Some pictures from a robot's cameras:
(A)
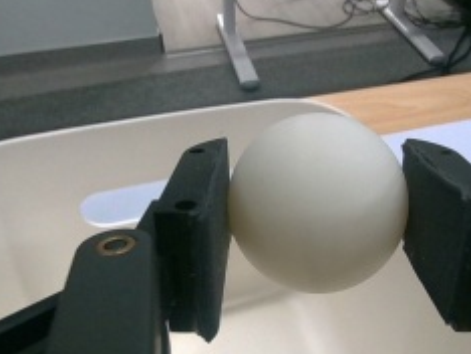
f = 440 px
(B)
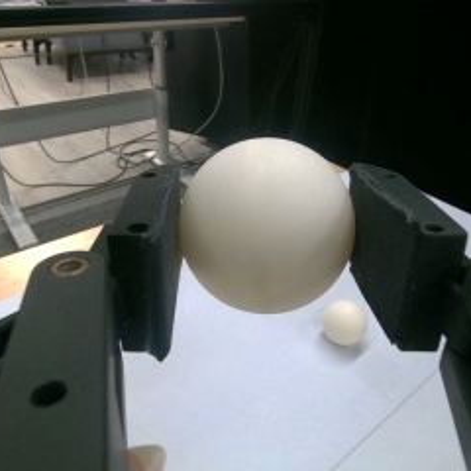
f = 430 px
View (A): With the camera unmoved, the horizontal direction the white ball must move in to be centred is left.
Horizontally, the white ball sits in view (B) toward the right.
